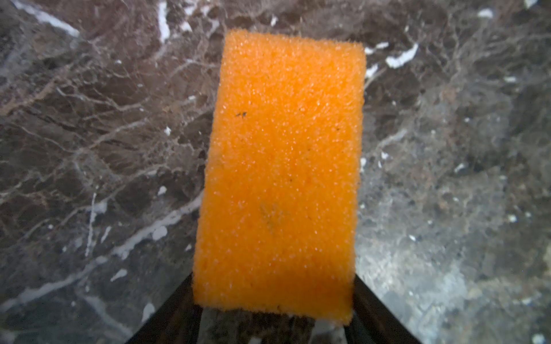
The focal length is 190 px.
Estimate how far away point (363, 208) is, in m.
0.10
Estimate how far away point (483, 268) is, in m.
0.10
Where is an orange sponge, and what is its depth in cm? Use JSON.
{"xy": [274, 262], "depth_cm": 7.6}
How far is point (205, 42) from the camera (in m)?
0.12
